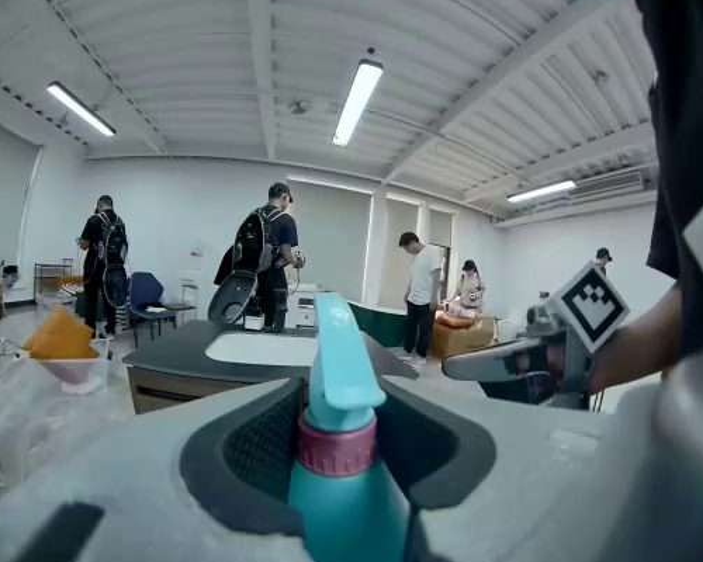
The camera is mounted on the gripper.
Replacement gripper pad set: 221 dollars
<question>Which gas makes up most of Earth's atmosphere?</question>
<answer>Nitrogen</answer>
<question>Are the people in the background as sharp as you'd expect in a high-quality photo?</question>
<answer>No, the background people look soft and lack fine detail.</answer>
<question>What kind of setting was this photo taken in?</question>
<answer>A large indoor room with white walls</answer>
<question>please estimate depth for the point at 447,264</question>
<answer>4.41 m</answer>
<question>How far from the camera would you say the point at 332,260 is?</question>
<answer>3.57 m</answer>
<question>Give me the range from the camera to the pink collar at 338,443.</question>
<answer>0.07 m</answer>
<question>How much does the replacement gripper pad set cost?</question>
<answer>221 dollars</answer>
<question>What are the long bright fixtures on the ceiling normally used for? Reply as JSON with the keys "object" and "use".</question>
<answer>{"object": "ceiling light", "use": "lighting up a room"}</answer>
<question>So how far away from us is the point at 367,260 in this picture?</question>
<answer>3.75 m</answer>
